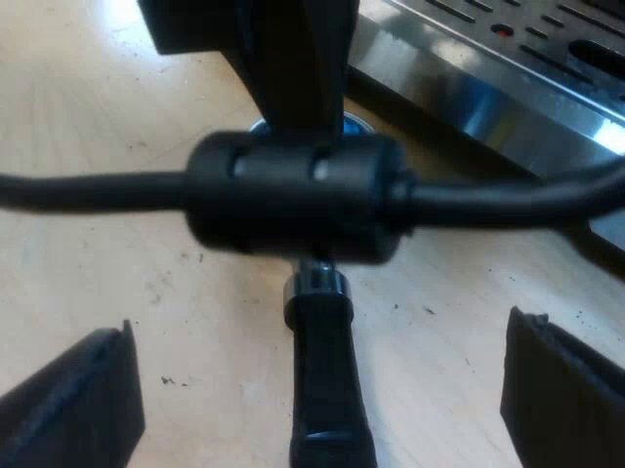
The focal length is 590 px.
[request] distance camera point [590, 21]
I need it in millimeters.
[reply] ~289 millimeters
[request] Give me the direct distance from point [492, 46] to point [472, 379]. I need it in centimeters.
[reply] ~14.7 centimeters
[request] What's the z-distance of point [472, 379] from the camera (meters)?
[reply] ~0.224 meters
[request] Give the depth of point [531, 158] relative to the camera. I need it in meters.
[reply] ~0.259 meters
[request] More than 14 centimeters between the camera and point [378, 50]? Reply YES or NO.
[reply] YES
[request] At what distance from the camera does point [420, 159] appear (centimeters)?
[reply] ~30.0 centimeters
